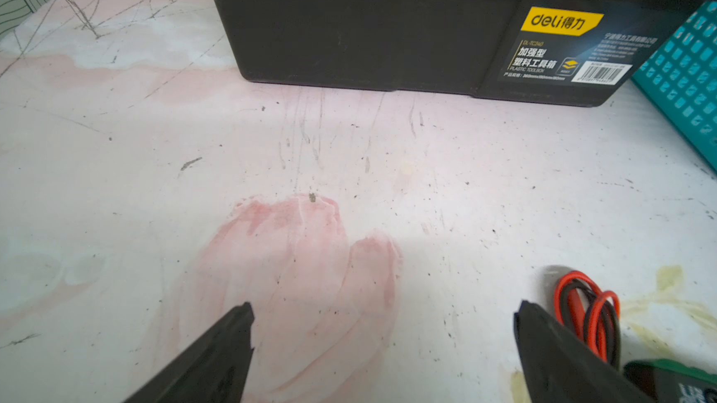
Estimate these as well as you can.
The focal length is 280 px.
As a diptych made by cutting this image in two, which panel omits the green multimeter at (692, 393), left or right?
Left
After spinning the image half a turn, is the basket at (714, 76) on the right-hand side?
No
